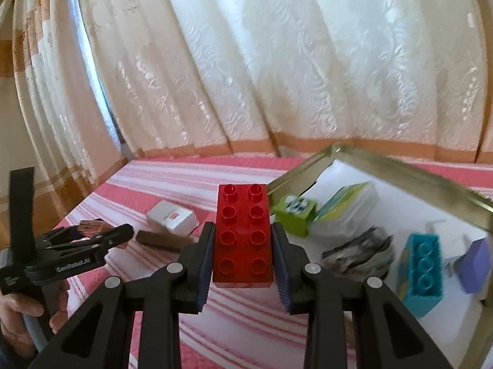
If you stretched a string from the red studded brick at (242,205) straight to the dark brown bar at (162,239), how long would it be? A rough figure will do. about 7 in
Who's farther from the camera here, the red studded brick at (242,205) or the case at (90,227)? the case
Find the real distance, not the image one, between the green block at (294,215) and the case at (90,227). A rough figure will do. about 9 in
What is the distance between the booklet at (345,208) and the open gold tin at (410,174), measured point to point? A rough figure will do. about 5 in
